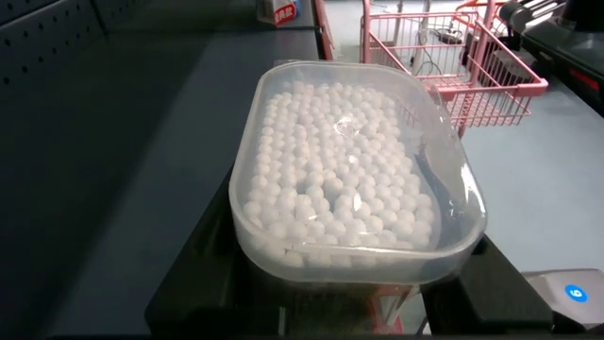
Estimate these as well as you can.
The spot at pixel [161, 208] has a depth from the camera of 7.1 in.
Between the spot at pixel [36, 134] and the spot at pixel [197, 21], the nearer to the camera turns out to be the spot at pixel [36, 134].
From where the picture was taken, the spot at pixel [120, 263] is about 6.1 in away.
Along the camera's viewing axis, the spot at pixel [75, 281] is 5.8 in out.
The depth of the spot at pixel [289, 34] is 16.1 in.
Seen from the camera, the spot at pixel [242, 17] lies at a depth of 17.8 in.
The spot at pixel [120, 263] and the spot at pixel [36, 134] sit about 6.2 in from each other.
